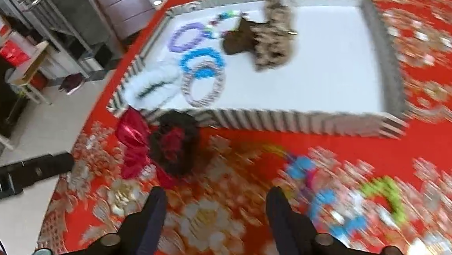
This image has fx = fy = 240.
Query: Discarding the one that sits higher in the picture, which of the white fluffy scrunchie at (x=156, y=85) or the dark red satin bow at (x=132, y=130) is kept?
Result: the dark red satin bow
Query: Which thirds line could the dark red satin bow at (x=132, y=130) reach without crossing the centre of the frame: right or left?
Result: left
Query: Is the strip of image to the left of the white fluffy scrunchie at (x=156, y=85) narrower than the strip to its right?
Result: yes
Query: Is the claim 'the white fluffy scrunchie at (x=156, y=85) is not on the left side of the photo' correct?
Result: no
Query: Facing the lens head-on, would the striped tray at (x=389, y=121) be off to your left or right?
Result: left
